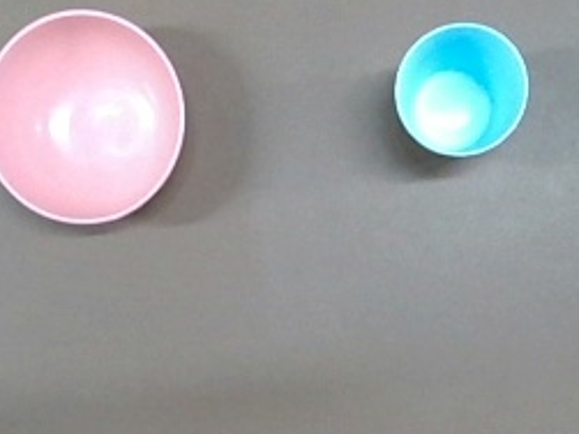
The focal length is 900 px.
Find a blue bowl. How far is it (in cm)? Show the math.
Location: (462, 86)
Edges: (395, 90), (527, 90)
Size in the image = 527 - 395 = 132 px
True size: about 8.2 cm
Depth = focal length * true size / size in the image = 900 * 8.2 / 132 = 55.9 cm
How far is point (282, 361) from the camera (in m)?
0.625
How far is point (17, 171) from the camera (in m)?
0.595
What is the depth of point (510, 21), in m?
0.589
